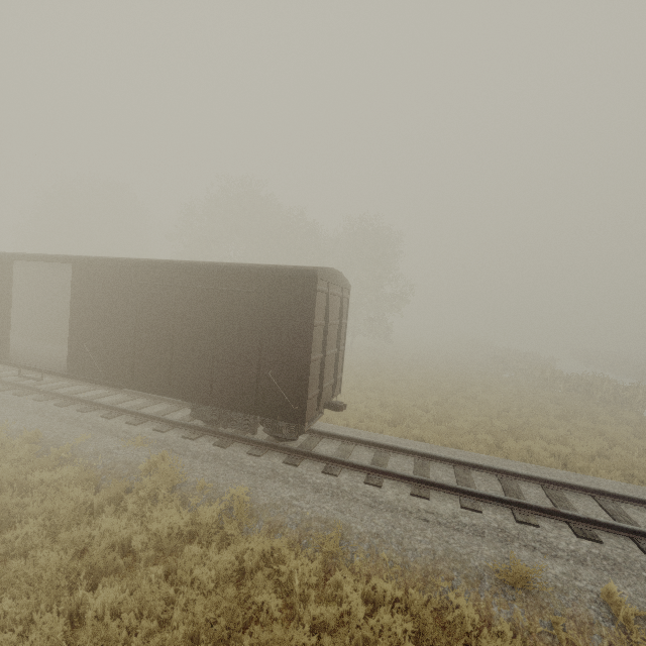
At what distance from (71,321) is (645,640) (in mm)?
14118

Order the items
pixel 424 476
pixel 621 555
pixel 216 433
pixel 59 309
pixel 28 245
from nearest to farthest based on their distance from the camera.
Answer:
1. pixel 621 555
2. pixel 424 476
3. pixel 216 433
4. pixel 59 309
5. pixel 28 245

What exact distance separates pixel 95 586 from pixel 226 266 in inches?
253

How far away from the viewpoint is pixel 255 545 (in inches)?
218

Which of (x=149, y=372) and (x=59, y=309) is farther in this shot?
(x=59, y=309)

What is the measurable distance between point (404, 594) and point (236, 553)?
281 cm

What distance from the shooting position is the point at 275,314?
7.84 meters

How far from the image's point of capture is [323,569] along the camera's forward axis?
5625 millimetres

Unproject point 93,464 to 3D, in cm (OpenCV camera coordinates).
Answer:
(-555, 343, 781)

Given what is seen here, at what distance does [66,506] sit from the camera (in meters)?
6.00

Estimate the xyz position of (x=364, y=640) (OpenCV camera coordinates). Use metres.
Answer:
(0.57, 4.32, 4.40)

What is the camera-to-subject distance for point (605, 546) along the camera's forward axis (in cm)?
601

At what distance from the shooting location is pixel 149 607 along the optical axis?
177 inches

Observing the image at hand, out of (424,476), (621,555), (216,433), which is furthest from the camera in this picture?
(216,433)

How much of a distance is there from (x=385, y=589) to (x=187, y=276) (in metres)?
8.01

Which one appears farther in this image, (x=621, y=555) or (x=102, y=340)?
(x=102, y=340)

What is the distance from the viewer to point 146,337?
29.7 ft

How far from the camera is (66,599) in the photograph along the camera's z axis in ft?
14.2

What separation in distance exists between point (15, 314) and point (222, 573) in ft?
58.1

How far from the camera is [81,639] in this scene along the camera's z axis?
3678 mm

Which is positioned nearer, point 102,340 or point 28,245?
point 102,340

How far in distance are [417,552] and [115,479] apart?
21.2 ft
